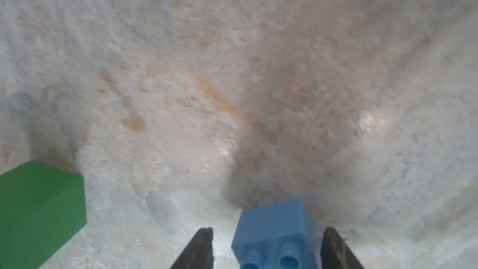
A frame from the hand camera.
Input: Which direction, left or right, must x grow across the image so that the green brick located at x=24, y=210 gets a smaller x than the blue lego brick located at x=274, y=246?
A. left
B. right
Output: B.
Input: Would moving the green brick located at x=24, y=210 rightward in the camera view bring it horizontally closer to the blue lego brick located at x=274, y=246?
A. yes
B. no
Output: A.
